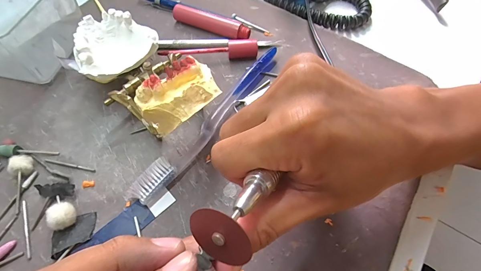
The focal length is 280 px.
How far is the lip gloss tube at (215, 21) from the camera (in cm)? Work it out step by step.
Edges: (172, 11), (250, 35)
Actual size across the line of sight ≈ 8.8 cm
Size in pixels = √((250 - 172)² + (35 - 11)²) = 82 px
Distance from the camera = focal length × actual size / size in pixels = 280 × 8.8 / 82 = 30.0 cm
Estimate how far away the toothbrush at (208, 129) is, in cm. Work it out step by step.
Edges: (127, 200), (275, 54)
Actual size across the line of sight ≈ 18.3 cm
Size in pixels = √((275 - 127)² + (200 - 54)²) = 208 px
Distance from the camera = focal length × actual size / size in pixels = 280 × 18.3 / 208 = 24.6 cm
